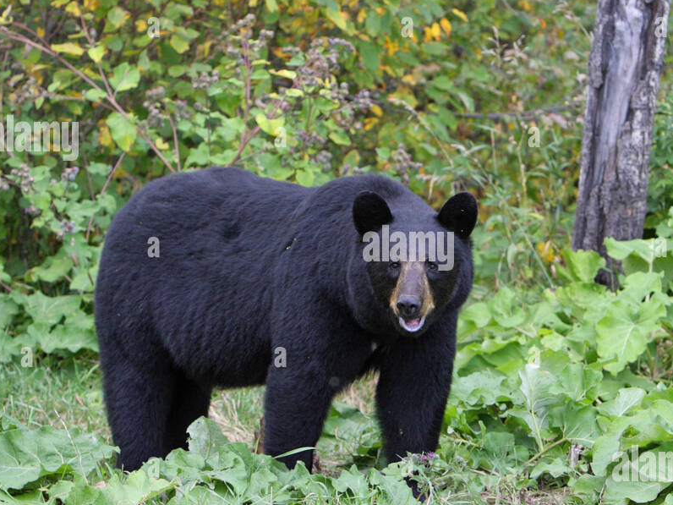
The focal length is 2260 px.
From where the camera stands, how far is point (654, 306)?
1106 centimetres

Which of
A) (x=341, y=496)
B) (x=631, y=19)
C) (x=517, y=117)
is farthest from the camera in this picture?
(x=517, y=117)

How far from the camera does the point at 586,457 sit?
9.18 meters

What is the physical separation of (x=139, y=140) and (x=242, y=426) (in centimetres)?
228

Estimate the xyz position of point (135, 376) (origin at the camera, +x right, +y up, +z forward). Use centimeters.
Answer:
(-89, -55, 1002)

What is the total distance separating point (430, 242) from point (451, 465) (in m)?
1.14

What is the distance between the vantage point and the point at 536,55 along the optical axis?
669 inches

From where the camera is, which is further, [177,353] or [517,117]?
[517,117]

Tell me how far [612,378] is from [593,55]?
2.29 m

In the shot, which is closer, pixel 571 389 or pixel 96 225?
pixel 571 389

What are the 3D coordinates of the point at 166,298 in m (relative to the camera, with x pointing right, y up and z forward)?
(-0.74, -0.20, 9.83)

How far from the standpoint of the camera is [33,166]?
1403 cm

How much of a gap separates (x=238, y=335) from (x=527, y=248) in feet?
14.5

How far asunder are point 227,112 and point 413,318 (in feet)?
17.3

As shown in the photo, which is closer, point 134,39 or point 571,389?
point 571,389

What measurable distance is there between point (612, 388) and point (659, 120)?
275 cm

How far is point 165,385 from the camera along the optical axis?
10.2 metres

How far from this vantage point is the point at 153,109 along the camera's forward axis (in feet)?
41.6

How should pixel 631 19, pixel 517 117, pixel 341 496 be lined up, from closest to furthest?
pixel 341 496, pixel 631 19, pixel 517 117

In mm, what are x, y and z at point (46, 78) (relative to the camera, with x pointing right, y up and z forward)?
(-1766, 1062, 13863)

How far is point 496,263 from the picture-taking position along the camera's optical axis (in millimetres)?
13953

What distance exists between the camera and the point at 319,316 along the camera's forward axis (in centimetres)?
888

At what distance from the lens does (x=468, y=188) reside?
50.8 ft
